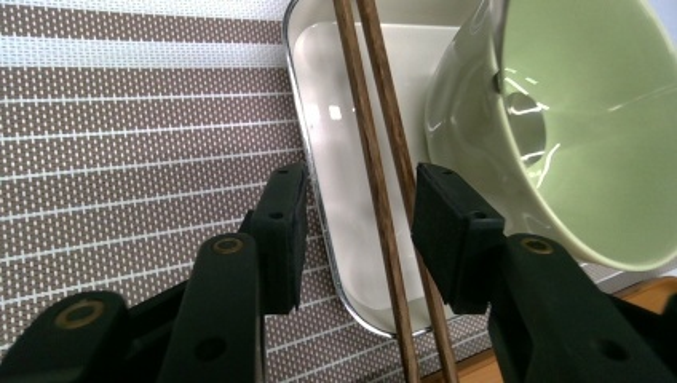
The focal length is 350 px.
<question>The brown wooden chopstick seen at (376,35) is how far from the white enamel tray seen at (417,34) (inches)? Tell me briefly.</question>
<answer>1.9 inches or so.</answer>
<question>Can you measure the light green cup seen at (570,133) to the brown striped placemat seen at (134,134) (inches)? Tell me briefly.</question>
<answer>That's roughly 8.0 inches.</answer>
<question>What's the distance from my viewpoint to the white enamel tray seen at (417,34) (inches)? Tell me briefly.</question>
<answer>7.1 inches or so.</answer>
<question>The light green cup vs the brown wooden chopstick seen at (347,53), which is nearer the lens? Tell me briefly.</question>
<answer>Closer: the brown wooden chopstick</answer>
